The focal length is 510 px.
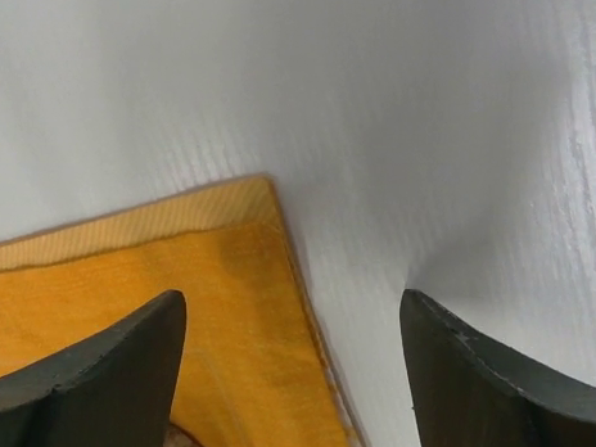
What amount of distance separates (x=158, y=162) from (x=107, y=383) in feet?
0.287

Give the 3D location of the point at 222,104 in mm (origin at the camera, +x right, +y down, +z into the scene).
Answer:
(-21, -34, 144)

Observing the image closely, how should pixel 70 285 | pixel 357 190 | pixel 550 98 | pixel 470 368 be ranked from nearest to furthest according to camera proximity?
pixel 470 368
pixel 550 98
pixel 357 190
pixel 70 285

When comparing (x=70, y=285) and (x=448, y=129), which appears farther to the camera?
(x=70, y=285)

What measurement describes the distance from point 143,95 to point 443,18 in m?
0.088

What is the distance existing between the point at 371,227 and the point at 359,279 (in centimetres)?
1.8

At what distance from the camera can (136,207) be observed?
17.0cm

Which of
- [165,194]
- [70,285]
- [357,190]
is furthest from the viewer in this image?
[70,285]

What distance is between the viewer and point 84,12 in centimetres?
14.6

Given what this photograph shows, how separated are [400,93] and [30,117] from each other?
12.3cm

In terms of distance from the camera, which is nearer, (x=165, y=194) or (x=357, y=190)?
(x=357, y=190)

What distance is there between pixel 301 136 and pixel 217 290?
0.063 m

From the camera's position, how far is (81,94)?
15.8cm

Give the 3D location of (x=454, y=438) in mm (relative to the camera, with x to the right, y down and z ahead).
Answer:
(31, 42, 98)

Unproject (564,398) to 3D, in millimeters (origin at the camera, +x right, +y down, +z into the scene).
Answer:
(39, 26, 72)

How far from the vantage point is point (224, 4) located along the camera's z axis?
0.132 metres

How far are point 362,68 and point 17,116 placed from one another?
119 millimetres

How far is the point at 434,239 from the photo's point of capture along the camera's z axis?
140 millimetres

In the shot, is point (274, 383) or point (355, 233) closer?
point (355, 233)

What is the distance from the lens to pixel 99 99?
0.157m

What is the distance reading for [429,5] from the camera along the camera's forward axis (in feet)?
0.384

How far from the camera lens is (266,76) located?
0.137m

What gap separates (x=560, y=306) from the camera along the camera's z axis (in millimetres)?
136
